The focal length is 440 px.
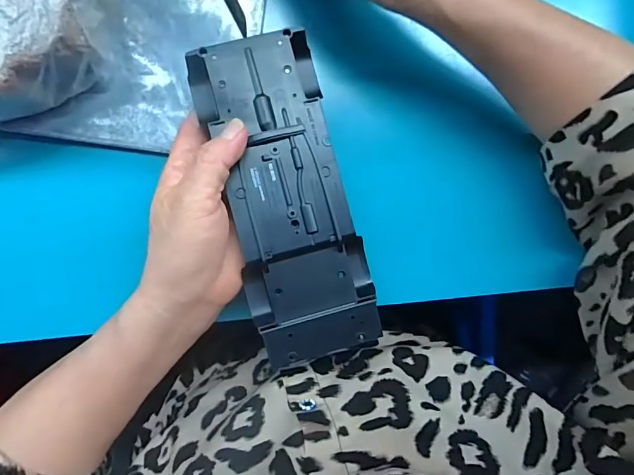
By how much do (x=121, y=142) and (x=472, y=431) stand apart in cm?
28.7

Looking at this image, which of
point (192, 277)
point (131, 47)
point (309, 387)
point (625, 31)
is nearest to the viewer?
point (192, 277)

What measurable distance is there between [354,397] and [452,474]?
83 mm

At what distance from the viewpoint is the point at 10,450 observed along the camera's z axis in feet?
0.866

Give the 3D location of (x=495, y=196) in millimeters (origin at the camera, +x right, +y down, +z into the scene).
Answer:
(137, -32, 339)

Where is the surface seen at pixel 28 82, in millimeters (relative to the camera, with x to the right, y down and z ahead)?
(-159, -85, 238)

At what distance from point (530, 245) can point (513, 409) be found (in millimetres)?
128

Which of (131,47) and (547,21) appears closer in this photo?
(547,21)

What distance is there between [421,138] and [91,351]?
27.4 cm

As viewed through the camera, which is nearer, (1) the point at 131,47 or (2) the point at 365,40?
(1) the point at 131,47

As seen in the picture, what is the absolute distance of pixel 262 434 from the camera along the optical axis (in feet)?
0.944

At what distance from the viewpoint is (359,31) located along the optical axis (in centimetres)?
31.7

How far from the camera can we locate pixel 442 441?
0.247 meters

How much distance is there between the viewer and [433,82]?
0.325m

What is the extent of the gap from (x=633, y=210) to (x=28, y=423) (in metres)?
0.386

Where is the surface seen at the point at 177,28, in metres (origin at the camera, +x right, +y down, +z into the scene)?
(-0.093, -0.140, 0.291)

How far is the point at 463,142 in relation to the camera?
0.336m

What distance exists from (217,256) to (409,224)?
0.172m

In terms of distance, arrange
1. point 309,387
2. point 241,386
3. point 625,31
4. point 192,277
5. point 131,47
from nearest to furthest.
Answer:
point 192,277, point 131,47, point 309,387, point 241,386, point 625,31

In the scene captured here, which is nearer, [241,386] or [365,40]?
[365,40]

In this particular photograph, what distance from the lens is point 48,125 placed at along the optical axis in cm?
28.0

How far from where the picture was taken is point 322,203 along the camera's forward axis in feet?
0.866

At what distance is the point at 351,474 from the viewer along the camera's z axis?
259 millimetres
